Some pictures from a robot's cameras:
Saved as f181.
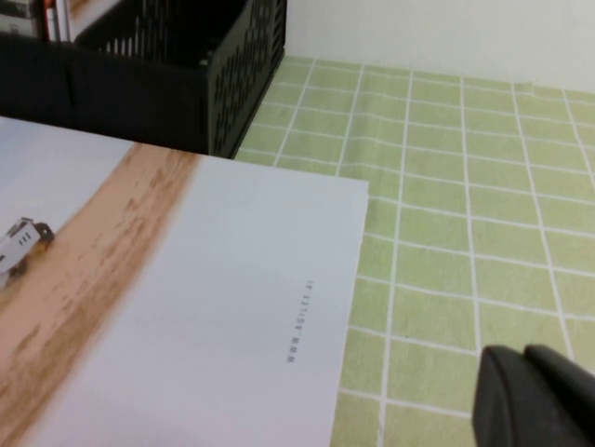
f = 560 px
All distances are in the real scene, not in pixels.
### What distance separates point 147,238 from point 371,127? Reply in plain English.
A straight line from point 147,238 to point 371,127 would be 261 millimeters long.

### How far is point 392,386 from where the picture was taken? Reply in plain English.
The z-distance from the camera to point 392,386 is 291 millimeters.

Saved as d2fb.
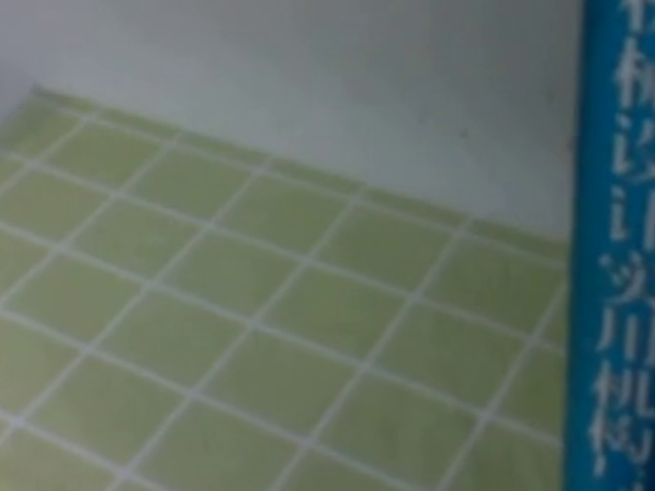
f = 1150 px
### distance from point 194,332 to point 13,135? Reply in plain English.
The straight-line distance between point 194,332 and point 13,135 is 160 millimeters.

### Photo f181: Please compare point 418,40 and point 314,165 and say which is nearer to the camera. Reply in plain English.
Between point 418,40 and point 314,165, the one closer to the camera is point 314,165.

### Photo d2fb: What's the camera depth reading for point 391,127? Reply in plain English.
The distance from the camera to point 391,127 comes out to 469 millimeters.

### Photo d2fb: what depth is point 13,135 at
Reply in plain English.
Point 13,135 has a depth from the camera of 532 millimeters.

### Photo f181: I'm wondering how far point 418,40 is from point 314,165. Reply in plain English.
A straight line from point 314,165 to point 418,40 would be 214 millimeters long.

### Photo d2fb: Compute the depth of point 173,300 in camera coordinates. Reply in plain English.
Relative to the camera, point 173,300 sits at a depth of 446 millimeters.

